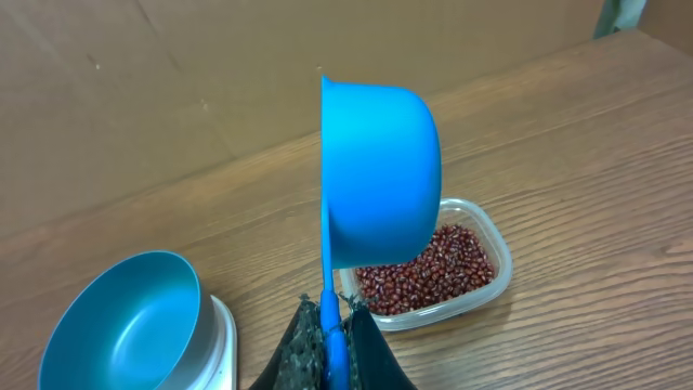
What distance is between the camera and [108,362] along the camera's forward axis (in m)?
0.384

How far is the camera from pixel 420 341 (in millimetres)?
365

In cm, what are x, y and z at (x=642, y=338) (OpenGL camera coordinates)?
(27.5, -13.4, -32.0)

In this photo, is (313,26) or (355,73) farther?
(355,73)

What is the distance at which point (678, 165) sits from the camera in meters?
0.420

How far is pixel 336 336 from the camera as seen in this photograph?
7.1 cm

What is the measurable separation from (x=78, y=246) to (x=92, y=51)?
32.8 cm

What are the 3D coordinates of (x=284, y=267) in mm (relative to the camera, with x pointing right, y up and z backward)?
(-78, -97, -464)

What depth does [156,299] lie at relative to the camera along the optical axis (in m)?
0.420

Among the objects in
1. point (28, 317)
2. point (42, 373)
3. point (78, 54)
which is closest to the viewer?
point (42, 373)

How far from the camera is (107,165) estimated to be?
595mm

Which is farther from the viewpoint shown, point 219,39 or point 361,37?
point 361,37

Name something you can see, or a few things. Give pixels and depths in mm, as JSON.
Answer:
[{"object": "plain brown board", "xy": [162, 65], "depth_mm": 500}]

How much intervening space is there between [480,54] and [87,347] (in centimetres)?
68.1

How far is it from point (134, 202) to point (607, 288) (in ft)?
2.321

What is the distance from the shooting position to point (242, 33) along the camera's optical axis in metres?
0.491

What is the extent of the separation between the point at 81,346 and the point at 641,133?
0.723m

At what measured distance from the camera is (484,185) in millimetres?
469
